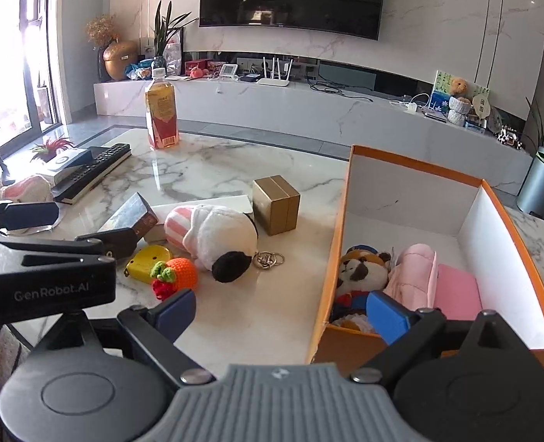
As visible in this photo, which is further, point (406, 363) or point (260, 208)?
point (260, 208)

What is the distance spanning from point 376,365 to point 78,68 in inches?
114.95

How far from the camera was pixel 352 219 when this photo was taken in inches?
16.94

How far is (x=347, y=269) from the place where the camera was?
0.28 metres

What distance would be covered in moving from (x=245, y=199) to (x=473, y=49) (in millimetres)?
1877

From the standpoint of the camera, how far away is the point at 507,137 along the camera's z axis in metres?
1.33

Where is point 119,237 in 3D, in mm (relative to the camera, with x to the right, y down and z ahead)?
(-184, 20, 316)

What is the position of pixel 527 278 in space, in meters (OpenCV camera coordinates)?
(0.253, 0.058, 0.200)

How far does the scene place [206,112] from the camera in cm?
189.4

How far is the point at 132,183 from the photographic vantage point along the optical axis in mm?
493

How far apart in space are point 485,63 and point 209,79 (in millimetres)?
1869

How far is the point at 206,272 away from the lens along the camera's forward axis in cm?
33.9

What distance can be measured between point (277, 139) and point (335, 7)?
36.85 inches

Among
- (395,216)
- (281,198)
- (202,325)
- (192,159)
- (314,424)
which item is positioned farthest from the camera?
(192,159)

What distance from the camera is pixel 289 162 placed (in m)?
0.58

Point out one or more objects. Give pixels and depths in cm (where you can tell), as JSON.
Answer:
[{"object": "key ring", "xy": [268, 259]}, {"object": "panda plush", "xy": [361, 276], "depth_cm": 26.9}]

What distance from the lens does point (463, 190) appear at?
362 mm

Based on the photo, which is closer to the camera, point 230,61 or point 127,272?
point 127,272
